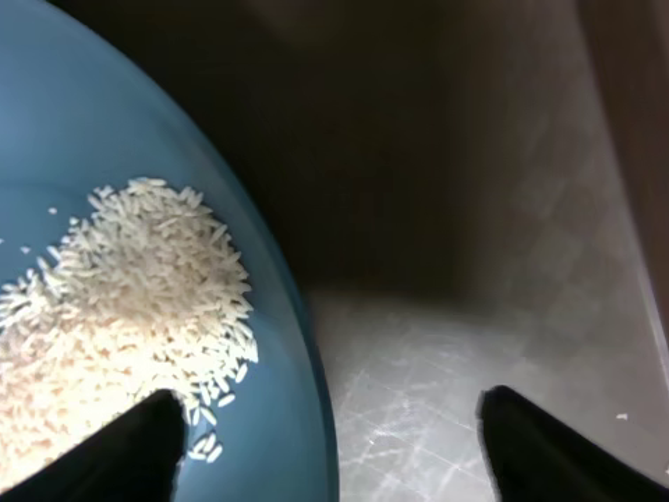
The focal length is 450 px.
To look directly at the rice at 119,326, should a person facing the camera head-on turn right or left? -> Right.
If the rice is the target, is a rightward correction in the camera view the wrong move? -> Yes.
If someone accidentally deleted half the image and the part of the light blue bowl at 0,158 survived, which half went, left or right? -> Right.
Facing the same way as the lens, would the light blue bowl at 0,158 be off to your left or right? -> Left.
